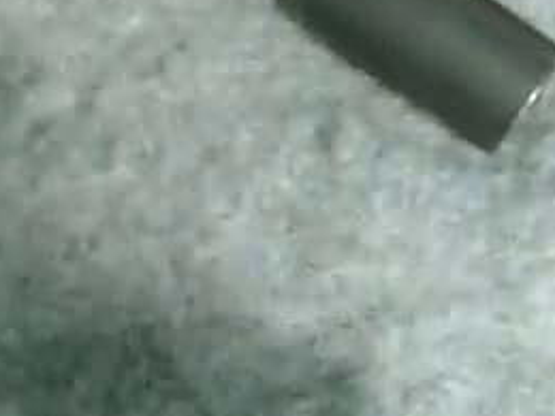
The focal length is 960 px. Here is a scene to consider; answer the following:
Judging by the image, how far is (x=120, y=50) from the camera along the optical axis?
0.474 feet

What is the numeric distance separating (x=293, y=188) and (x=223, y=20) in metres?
0.03

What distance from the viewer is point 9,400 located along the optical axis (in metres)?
0.13

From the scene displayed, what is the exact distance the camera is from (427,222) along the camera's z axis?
5.55 inches

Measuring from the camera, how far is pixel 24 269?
0.14 meters

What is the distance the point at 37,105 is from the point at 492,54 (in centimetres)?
6.5

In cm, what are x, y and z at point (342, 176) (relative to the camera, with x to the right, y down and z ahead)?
(1.0, -0.5, 14.2)

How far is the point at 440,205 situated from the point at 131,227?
1.78 inches

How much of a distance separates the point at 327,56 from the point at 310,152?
0.049 ft

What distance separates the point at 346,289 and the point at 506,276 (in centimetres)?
2.3

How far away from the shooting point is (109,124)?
142mm

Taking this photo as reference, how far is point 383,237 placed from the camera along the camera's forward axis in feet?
0.46

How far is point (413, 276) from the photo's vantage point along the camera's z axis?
0.457 ft

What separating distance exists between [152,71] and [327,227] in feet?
0.11

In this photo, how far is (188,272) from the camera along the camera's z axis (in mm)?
138

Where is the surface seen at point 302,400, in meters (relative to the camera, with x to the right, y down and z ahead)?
(0.004, 0.027, 0.135)

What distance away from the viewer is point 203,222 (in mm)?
139

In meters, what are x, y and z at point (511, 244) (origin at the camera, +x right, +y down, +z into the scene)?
(0.034, 0.005, 0.141)
